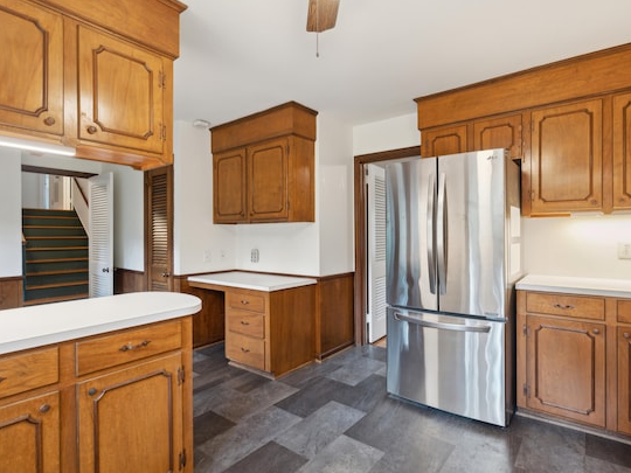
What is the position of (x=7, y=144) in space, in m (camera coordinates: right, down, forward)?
(-1.28, -0.39, 1.54)

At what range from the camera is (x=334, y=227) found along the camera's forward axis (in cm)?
369

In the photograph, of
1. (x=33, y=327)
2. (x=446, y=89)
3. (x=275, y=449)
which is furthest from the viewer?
(x=446, y=89)

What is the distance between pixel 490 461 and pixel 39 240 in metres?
6.47

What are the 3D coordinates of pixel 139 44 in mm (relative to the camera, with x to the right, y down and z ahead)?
(-865, -948, 1787)

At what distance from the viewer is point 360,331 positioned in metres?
3.93

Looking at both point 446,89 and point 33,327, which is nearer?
point 33,327

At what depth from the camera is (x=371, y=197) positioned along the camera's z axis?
3.93 meters

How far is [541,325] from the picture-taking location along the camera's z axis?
7.39 ft

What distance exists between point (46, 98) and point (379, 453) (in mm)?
2430

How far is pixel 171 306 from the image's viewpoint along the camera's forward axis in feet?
5.54

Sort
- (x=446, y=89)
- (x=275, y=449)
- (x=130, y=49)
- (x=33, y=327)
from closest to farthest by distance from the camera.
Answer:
(x=33, y=327), (x=130, y=49), (x=275, y=449), (x=446, y=89)

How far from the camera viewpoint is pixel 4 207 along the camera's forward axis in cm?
360

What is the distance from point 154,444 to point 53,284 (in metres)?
4.98

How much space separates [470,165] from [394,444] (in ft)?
6.04

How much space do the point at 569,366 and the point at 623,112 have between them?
1.67 m

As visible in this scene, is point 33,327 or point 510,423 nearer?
point 33,327

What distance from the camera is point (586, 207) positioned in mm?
2294

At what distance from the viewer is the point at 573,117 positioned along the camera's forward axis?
2.32 meters

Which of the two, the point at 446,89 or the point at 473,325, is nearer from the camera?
the point at 473,325

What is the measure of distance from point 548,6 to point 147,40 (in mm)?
2075

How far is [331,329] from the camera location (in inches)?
144

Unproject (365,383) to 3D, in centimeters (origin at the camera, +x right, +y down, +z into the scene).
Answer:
(43, 126, 299)
